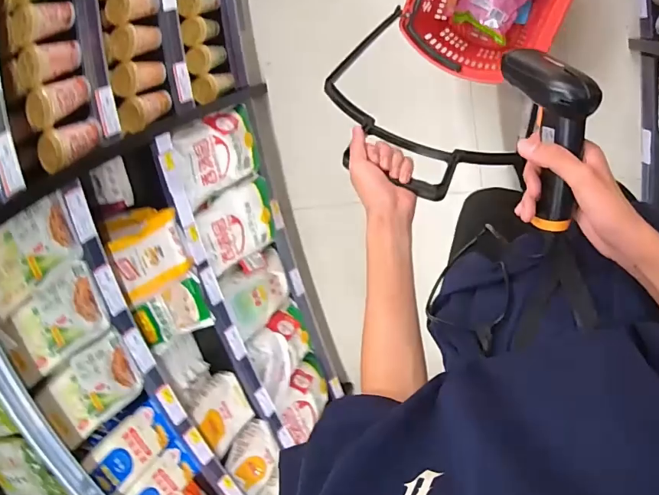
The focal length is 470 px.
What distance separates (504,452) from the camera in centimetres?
25.4

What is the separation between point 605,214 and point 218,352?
3.657 feet

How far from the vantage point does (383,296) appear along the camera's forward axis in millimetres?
533

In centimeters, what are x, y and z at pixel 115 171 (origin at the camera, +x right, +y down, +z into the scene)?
(-54.1, -17.6, 106.8)

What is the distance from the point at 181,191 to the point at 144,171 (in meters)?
0.106

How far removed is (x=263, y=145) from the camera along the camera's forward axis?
1.529m

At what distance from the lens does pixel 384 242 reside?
55.0 centimetres

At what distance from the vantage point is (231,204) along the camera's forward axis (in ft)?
4.390

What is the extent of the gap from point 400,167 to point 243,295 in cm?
96.6

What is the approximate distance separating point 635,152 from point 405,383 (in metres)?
1.034

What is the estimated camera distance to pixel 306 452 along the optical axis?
0.424 meters

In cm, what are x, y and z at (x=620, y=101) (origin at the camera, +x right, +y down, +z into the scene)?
(77.2, -41.7, 107.2)

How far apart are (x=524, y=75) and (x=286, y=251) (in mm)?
1253

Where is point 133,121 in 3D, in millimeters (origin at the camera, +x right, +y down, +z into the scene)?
(-474, -276, 1006)

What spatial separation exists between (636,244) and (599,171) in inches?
2.81

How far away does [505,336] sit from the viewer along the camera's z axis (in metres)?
0.450

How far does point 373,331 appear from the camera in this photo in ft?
1.710

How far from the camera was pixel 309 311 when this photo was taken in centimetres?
166.8
